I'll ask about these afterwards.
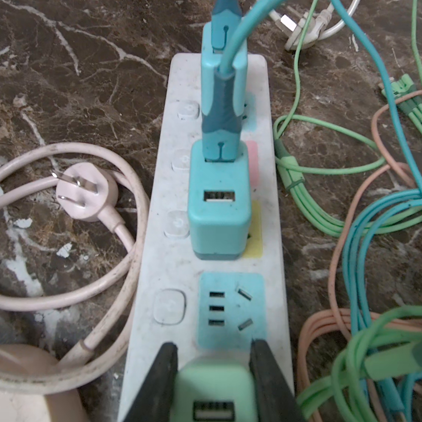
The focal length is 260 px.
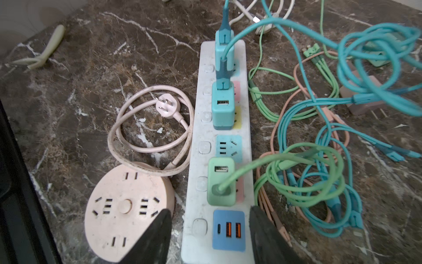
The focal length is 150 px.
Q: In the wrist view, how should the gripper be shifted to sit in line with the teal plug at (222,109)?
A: right 1.5 cm, up 3.5 cm
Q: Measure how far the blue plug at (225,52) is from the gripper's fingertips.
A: 11.9 cm
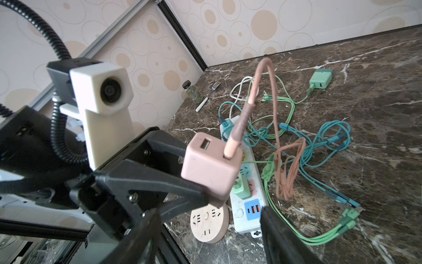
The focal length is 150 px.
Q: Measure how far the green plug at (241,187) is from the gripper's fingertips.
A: 22.6 cm
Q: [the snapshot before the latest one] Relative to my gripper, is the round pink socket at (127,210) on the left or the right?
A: left
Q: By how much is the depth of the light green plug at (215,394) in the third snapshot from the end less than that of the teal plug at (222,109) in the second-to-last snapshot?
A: 8.3 cm
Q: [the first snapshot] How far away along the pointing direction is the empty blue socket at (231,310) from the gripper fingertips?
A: 3.1 cm
